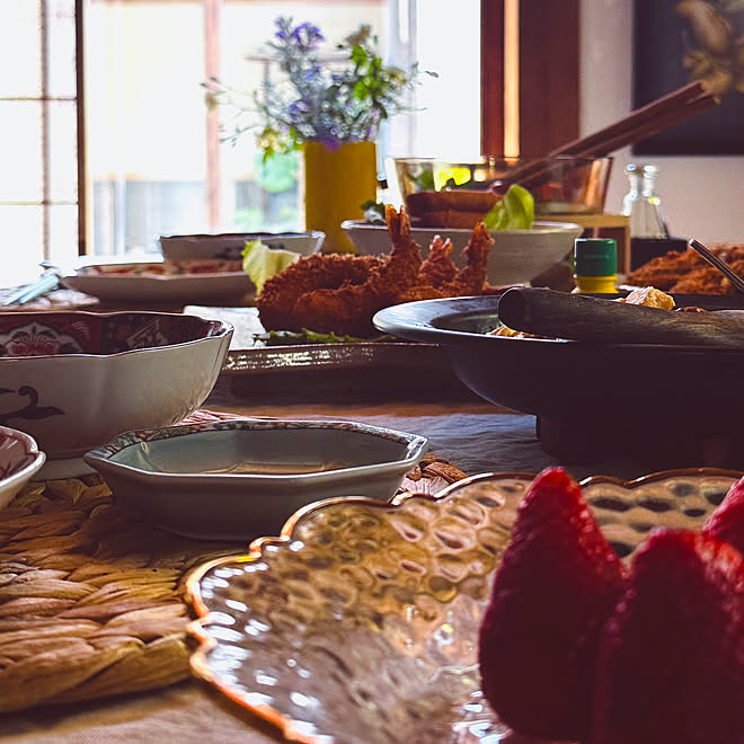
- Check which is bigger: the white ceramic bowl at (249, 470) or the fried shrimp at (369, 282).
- the fried shrimp
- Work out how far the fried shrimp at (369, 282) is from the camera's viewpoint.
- 1026 mm
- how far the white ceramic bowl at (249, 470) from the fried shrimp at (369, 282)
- 400 mm
